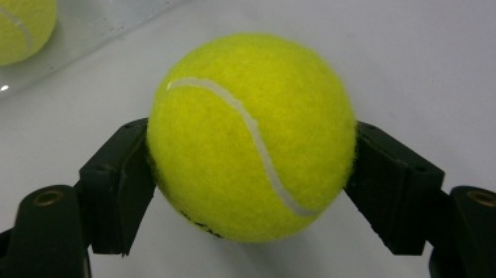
Question: How far away does the tennis ball seen at column 251, row 137 sit from the point where this was shot, in cm? Roughly is fine.
Answer: 7cm

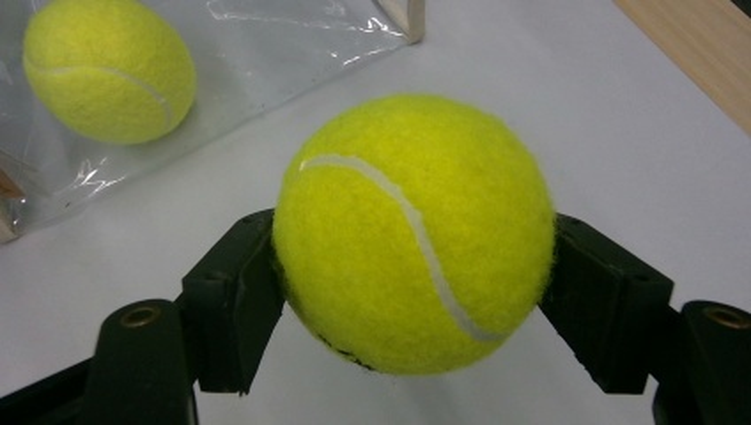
Question: How far away does the round tennis ball seen at column 415, row 216 sit from the point where this was shot, in cm? Roughly is fine.
Answer: 7cm

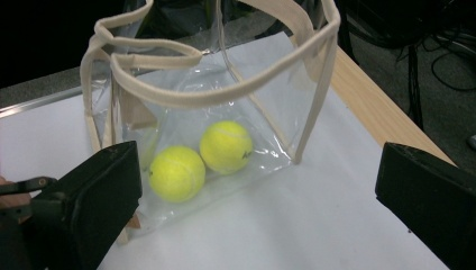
Question: How far away does the round tennis ball seen at column 177, row 165 sit from the point where this was shot, in cm? Roughly is fine.
Answer: 27cm

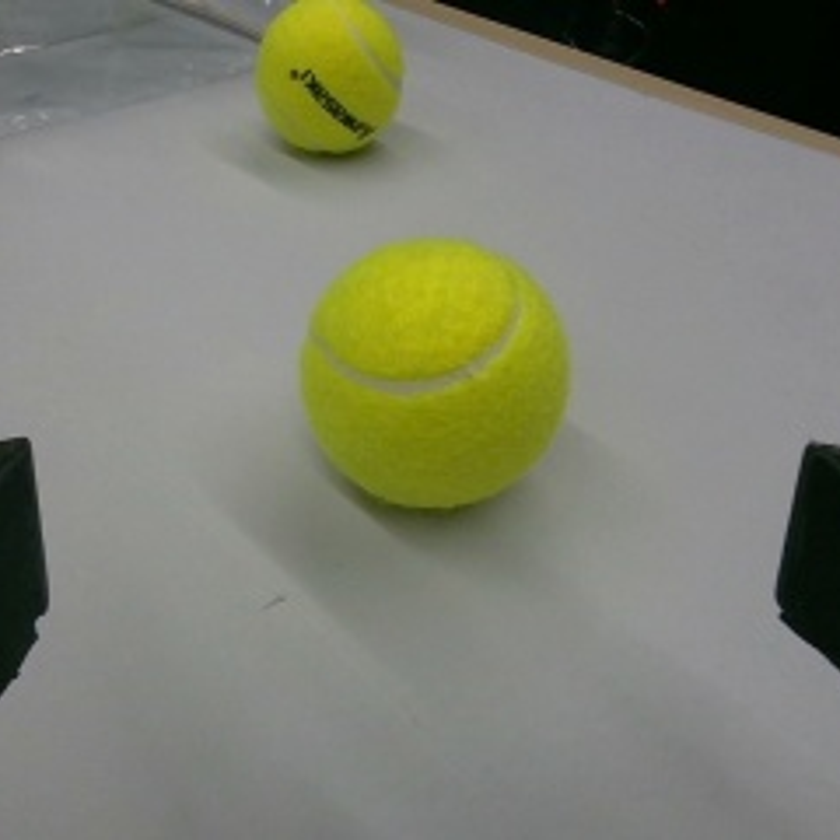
Question: How far away does the round tennis ball seen at column 435, row 344 sit from the point where this was shot, in cm? Roughly is fine.
Answer: 16cm

